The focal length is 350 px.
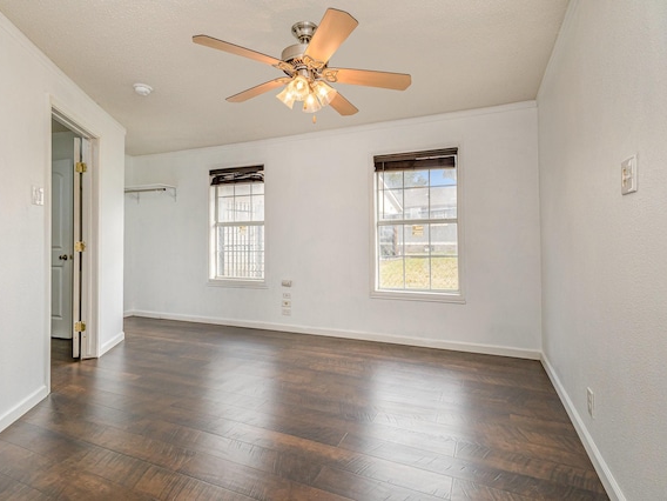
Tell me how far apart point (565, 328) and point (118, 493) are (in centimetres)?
275

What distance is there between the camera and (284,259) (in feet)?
15.0

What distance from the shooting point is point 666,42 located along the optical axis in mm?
1084

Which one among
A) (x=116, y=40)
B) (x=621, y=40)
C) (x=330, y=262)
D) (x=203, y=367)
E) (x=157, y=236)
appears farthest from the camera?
(x=157, y=236)

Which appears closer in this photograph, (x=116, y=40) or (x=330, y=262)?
(x=116, y=40)

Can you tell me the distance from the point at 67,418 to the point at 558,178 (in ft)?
12.4

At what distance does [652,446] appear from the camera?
1.20 m

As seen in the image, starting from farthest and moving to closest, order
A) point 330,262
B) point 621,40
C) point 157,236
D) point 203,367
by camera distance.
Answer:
point 157,236
point 330,262
point 203,367
point 621,40

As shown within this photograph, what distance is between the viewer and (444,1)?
203 centimetres

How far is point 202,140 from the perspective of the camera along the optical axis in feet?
15.4

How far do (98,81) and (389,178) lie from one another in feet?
9.60

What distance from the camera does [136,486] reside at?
165 centimetres

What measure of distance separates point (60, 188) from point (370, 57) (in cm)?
389

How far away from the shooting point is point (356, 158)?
418 centimetres

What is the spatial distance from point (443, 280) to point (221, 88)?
9.62 feet

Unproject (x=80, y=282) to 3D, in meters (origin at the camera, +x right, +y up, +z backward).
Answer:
(-2.54, -0.32, -3.58)

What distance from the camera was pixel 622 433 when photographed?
144 cm

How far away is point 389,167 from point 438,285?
145 centimetres

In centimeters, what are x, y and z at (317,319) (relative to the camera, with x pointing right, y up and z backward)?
(-19, -86, -439)

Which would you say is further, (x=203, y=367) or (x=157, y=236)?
(x=157, y=236)

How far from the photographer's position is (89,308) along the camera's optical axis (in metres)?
3.55

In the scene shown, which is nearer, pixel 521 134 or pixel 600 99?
pixel 600 99

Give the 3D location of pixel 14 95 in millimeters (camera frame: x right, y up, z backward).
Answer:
(-2060, 999, -2312)
